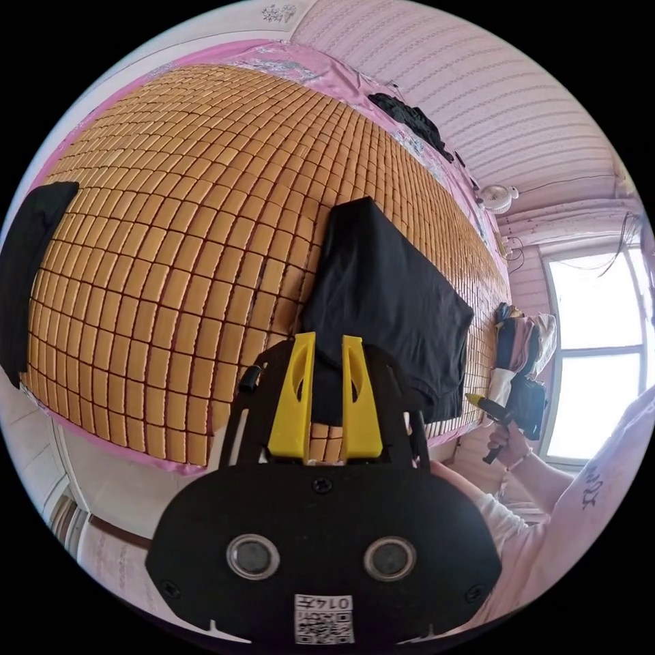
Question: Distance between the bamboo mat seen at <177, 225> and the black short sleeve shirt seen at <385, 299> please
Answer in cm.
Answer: The segment joining the bamboo mat seen at <177, 225> and the black short sleeve shirt seen at <385, 299> has a length of 31.6 centimeters.

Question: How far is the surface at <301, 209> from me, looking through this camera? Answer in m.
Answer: The distance between the lens and the surface at <301, 209> is 0.242 meters.

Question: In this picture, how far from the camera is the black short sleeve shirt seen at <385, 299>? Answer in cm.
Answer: The range from the camera to the black short sleeve shirt seen at <385, 299> is 30.9 centimeters.

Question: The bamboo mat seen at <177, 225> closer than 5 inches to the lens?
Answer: no

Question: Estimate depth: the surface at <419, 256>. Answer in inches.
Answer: In camera coordinates, the surface at <419, 256> has a depth of 14.8 inches.

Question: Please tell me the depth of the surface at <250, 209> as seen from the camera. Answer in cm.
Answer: The estimated depth of the surface at <250, 209> from the camera is 20.2 centimeters.

